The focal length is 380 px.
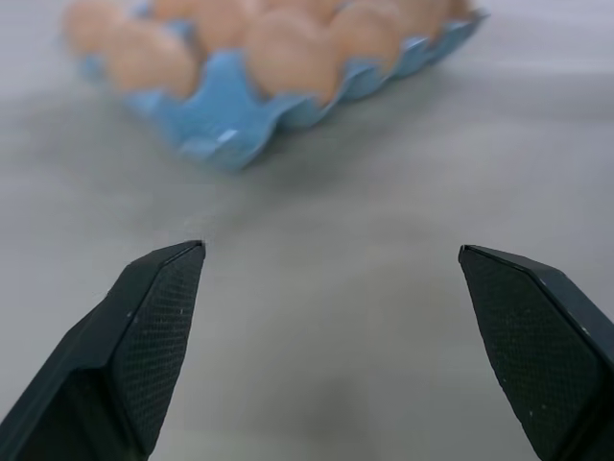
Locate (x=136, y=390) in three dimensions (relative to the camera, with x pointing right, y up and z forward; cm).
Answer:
(-2.8, -2.7, 6.3)

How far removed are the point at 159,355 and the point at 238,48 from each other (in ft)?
0.463

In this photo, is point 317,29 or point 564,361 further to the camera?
point 317,29

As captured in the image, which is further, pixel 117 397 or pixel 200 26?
pixel 200 26

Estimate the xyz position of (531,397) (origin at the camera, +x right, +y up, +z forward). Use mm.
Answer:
(43, -32, 71)

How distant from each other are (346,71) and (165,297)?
0.465ft

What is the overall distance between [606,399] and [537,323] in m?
0.016

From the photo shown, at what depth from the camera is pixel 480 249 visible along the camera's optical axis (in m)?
0.096

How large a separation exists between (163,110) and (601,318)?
17.2 cm

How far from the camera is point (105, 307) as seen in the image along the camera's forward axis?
65 mm

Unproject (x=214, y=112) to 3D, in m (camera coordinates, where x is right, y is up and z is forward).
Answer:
(-0.041, 0.053, 0.168)

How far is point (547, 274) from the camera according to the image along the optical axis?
74mm

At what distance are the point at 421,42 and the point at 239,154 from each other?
119 millimetres

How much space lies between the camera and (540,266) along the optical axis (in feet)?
0.253

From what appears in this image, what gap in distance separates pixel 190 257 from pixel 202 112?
0.326 ft

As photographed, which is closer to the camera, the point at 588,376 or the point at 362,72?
the point at 588,376

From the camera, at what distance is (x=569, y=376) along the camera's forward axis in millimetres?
62

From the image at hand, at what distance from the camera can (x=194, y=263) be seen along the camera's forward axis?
0.094m

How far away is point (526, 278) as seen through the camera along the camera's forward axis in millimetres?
73

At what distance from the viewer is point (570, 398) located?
0.202ft

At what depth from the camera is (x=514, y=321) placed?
0.252 feet
